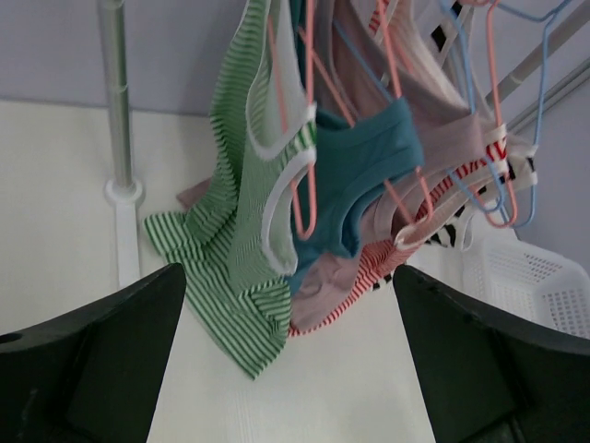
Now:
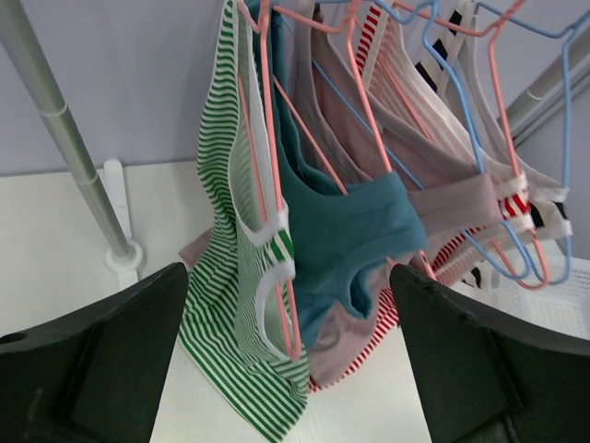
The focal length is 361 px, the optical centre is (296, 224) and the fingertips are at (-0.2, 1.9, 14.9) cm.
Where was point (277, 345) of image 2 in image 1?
[279, 257]
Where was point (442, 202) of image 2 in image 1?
[435, 142]
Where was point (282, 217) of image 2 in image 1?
[310, 111]
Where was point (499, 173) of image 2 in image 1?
[483, 127]
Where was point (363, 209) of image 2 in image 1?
[370, 134]
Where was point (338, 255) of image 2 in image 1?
[336, 191]
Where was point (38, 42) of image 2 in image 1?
out of view
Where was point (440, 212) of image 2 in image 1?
[431, 152]
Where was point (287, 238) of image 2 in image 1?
[312, 130]
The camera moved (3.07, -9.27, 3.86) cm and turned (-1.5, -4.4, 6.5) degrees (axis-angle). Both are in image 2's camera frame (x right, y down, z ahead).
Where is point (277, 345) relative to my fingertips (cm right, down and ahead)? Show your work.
Match in image 1: (279, 257)
Lens distortion: small
Corrected for the turn = (279, 257) rotated by (1.5, 4.4, -6.5) degrees = (310, 248)
Disparity in y = 248 - 345 = -97 px
Pixels from centre = 248 - 224 = 24 px
Depth = (focal length * move down - pixels from centre * move ahead) / disparity = (361 * (-9.27) - 24 * 3.86) / (-97) = (-3346.47 - 92.64) / (-97) = -3439.11 / (-97) = 35.5 cm
Right of the camera = (x - centre x) * depth / focal length = (277 - 296) * 35.5 / 361 = -1.9 cm
Down from the camera = (y - centre y) * depth / focal length = (345 - 224) * 35.5 / 361 = 11.9 cm
Offset = (right, down, depth) - fingertips = (-1.9, 11.9, 35.5) - (-0.2, 1.9, 14.9) = (-1.7, 10.0, 20.6) cm
Between the fingers? no
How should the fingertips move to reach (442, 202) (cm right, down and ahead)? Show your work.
Match in image 1: (435, 142)
Lens distortion: small
Corrected for the turn = (435, 142) rotated by (1.5, 4.4, -6.5) degrees = (458, 112)
Disparity in y = 112 - 202 = -90 px
Pixels from centre = 112 - 224 = -112 px
Depth = (focal length * move down - pixels from centre * move ahead) / disparity = (361 * (-9.27) - (-112) * 3.86) / (-90) = (-3346.47 - (-432.32)) / (-90) = -2914.15 / (-90) = 32.4 cm
Right of the camera: about 13.3 cm
Down from the camera: about -2.0 cm
Offset = (right, down, depth) - fingertips = (13.3, -2.0, 32.4) - (-0.2, 1.9, 14.9) = (13.5, -3.9, 17.5) cm
Between the fingers? no
